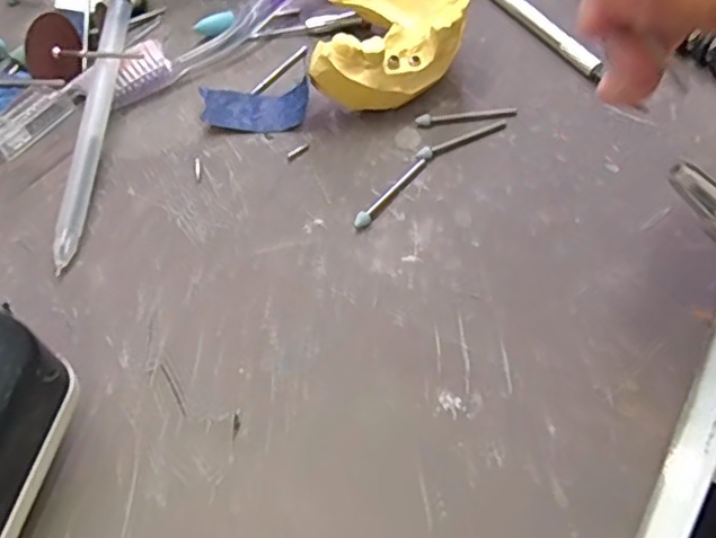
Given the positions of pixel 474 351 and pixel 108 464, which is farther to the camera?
pixel 474 351

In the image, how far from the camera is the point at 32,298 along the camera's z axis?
0.750ft

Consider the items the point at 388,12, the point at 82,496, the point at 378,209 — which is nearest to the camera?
the point at 82,496

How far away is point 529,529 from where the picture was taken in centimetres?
20.0

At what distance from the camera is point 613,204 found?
0.857ft

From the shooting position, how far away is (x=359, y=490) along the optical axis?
0.666ft

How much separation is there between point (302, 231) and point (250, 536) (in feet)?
0.342

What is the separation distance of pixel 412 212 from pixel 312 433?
90 mm

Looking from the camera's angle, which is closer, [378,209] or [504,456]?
[504,456]

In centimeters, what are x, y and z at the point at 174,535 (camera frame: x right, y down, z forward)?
(-5.1, 7.4, 19.2)

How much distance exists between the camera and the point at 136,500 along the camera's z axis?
19.7cm

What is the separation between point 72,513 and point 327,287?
0.342 ft

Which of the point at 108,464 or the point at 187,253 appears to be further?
the point at 187,253

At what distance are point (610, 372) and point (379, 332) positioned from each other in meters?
0.073

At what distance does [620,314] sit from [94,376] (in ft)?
0.568

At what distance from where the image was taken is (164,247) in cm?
24.2

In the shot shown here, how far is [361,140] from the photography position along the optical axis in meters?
0.274

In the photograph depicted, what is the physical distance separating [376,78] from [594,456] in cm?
15.1

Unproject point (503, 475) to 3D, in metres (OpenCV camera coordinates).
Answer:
(0.042, 0.059, 0.207)

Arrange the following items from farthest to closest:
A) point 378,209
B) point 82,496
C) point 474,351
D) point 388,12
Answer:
point 388,12, point 378,209, point 474,351, point 82,496

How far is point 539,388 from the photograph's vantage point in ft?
0.729

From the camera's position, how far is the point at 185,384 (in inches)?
8.47

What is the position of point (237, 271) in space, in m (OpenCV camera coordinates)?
(-0.042, 0.001, 0.238)
